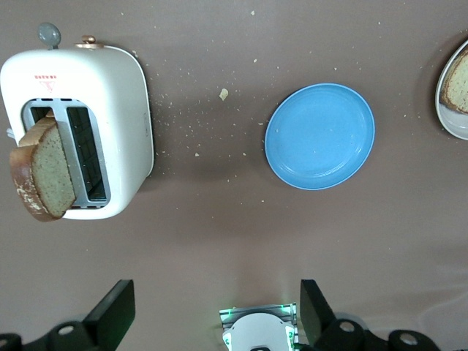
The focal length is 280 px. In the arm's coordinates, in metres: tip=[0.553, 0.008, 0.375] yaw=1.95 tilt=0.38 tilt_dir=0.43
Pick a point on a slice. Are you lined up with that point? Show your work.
Slice: at (38, 161)
Spot straight below the gripper: (225, 117)
Offset right in the image ≈ -0.198 m
Offset up in the image ≈ 0.013 m (as if seen from straight overhead; perspective puts the point's pixel below the landing spot)
Image right, in the arm's axes = (cos(yaw), sin(yaw)) = (cos(1.95), sin(1.95)) = (-0.370, 0.929)
Image up, in the arm's axes = (-sin(yaw), cos(yaw)) = (-0.929, -0.370)
Move = offset right * image right + offset up * image up = -0.198 * (-0.370, 0.929) + 0.013 * (-0.929, -0.370) = (0.061, -0.189) m
New position = tip + move = (0.553, 0.008) + (0.061, -0.189) = (0.614, -0.181) m
Distance to move = sqrt(0.061^2 + (-0.189)^2) = 0.199 m
Lined up (within 0.02 m)? 0.199 >= 0.02, so no
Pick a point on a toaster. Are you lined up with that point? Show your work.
Toaster: at (90, 83)
Spot straight below the gripper: (225, 117)
Offset right in the image ≈ -0.150 m
Offset up in the image ≈ 0.085 m
Image right, in the arm's axes = (cos(yaw), sin(yaw)) = (cos(1.95), sin(1.95)) = (-0.370, 0.929)
Image up, in the arm's axes = (-sin(yaw), cos(yaw)) = (-0.929, -0.370)
Move = offset right * image right + offset up * image up = -0.150 * (-0.370, 0.929) + 0.085 * (-0.929, -0.370) = (-0.023, -0.171) m
New position = tip + move = (0.553, 0.008) + (-0.023, -0.171) = (0.530, -0.163) m
Distance to move = sqrt((-0.023)^2 + (-0.171)^2) = 0.173 m
Lined up (within 0.02 m)? 0.173 >= 0.02, so no
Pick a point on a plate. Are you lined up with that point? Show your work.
Plate: at (320, 131)
Spot straight below the gripper: (225, 117)
Offset right in the image ≈ 0.173 m
Offset up in the image ≈ -0.029 m
Image right, in the arm's axes = (cos(yaw), sin(yaw)) = (cos(1.95), sin(1.95)) = (-0.370, 0.929)
Image up, in the arm's axes = (-sin(yaw), cos(yaw)) = (-0.929, -0.370)
Move = offset right * image right + offset up * image up = 0.173 * (-0.370, 0.929) + (-0.029) * (-0.929, -0.370) = (-0.037, 0.171) m
New position = tip + move = (0.553, 0.008) + (-0.037, 0.171) = (0.516, 0.179) m
Distance to move = sqrt((-0.037)^2 + 0.171^2) = 0.175 m
Lined up (within 0.02 m)? 0.175 >= 0.02, so no
